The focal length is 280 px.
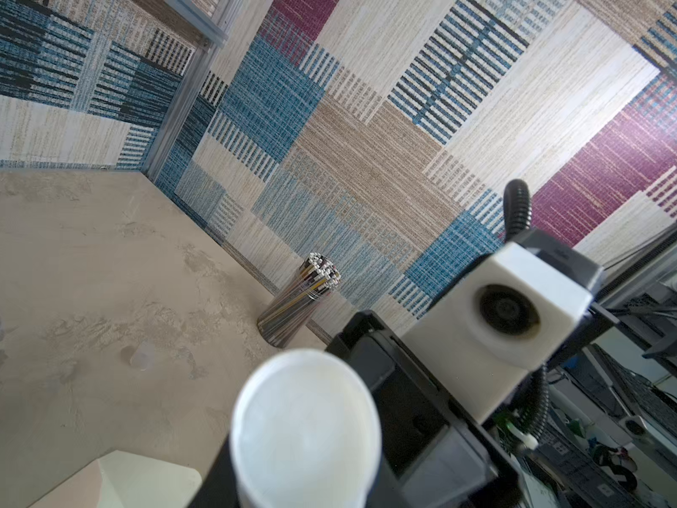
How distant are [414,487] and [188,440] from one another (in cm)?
34.1

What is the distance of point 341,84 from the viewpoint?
2.104 feet

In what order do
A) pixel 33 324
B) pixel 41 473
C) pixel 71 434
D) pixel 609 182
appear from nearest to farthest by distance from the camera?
pixel 41 473 < pixel 71 434 < pixel 33 324 < pixel 609 182

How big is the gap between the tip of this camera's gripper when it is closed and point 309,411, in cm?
4.3

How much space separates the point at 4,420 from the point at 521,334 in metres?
0.41

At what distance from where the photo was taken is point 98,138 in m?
0.56

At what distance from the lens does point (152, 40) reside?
1.747 feet

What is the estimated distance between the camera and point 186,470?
31.6cm

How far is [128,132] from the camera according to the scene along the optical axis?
614 millimetres

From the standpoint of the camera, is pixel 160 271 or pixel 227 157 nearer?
pixel 160 271

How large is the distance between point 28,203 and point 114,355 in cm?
29.5

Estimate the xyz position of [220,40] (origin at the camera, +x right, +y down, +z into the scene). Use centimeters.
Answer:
(-27.4, -46.3, 61.4)

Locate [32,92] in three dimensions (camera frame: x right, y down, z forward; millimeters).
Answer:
(-514, -253, 403)

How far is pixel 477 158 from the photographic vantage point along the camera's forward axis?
0.64 m

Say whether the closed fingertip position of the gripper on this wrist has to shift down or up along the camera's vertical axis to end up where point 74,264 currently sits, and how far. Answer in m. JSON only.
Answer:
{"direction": "up", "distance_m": 0.033}

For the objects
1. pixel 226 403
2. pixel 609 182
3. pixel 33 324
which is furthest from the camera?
pixel 609 182

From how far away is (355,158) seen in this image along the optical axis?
2.214ft

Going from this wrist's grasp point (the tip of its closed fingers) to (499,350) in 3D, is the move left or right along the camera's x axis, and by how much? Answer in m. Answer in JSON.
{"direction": "right", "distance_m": 0.075}

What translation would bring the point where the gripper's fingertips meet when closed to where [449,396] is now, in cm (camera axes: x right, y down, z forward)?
(6.5, 1.5, 5.1)

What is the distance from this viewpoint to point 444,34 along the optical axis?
59.6 cm

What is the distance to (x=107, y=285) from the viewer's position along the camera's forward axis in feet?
1.31

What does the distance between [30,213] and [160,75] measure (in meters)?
0.40

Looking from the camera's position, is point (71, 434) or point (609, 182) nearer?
point (71, 434)

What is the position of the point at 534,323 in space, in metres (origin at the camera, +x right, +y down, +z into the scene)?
(0.068, 0.023, 0.111)

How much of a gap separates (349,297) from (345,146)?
0.35 m

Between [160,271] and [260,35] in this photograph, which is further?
[260,35]

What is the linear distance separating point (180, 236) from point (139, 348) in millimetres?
306
